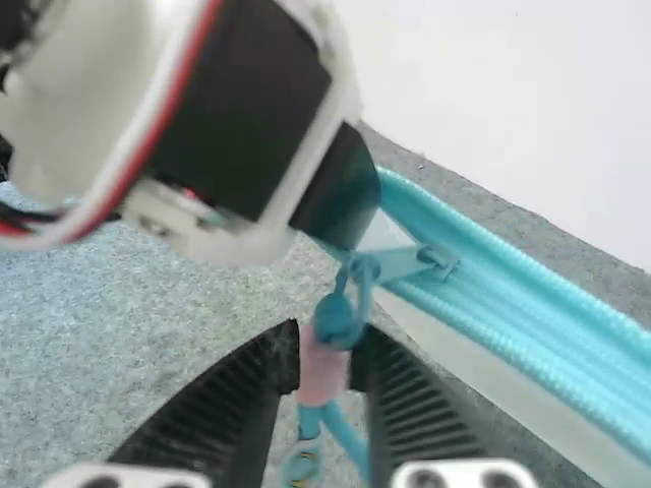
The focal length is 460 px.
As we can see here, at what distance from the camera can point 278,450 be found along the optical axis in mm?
277

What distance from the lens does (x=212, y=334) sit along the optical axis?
1.116 ft

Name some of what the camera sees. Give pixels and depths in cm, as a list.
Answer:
- pouch [488,306]: 13.7 cm

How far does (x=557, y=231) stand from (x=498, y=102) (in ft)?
0.469

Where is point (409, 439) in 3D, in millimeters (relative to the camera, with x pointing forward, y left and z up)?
(86, -16, -37)

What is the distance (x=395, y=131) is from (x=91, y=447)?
479mm

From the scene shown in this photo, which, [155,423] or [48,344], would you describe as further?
[48,344]

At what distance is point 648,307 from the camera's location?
35.6 cm

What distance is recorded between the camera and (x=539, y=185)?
0.465 meters

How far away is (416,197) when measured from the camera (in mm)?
143

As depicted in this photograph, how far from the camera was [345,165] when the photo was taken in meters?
0.100

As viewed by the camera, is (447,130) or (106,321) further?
(447,130)

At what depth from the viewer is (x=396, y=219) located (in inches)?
5.80

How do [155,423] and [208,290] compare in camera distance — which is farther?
[208,290]

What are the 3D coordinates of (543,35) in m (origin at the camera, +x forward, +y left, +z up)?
(0.418, -0.202, 0.184)

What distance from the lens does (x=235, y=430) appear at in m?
0.088

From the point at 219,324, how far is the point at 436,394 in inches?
10.75

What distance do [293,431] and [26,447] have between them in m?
0.159
